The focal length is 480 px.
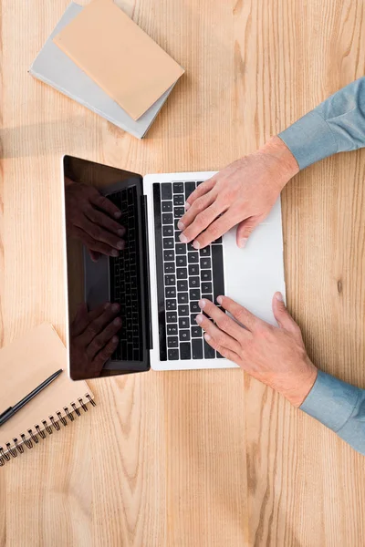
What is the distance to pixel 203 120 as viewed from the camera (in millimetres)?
1002

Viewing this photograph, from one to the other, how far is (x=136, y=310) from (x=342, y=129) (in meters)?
0.54

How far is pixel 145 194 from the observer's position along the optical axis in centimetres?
98

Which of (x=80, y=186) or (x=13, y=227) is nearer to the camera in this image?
(x=80, y=186)

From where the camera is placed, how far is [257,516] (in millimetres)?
953

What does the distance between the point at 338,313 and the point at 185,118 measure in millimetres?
511

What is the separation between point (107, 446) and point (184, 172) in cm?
58

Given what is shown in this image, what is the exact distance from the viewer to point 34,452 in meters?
0.97

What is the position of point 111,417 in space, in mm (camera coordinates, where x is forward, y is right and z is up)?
(968, -143, -291)

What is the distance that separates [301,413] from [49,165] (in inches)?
28.6

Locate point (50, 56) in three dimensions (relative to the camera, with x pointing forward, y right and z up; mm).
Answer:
(981, -270, 446)

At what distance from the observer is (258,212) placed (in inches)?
37.0

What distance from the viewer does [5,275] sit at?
3.28 ft

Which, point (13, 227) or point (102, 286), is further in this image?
point (13, 227)

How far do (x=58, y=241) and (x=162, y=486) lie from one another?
1.78ft

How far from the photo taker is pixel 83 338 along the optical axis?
809mm

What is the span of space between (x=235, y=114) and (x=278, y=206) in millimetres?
215

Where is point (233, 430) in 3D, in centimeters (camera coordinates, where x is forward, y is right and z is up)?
(96, 10, -32)

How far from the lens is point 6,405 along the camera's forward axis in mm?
969

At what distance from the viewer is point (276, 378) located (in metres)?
0.93
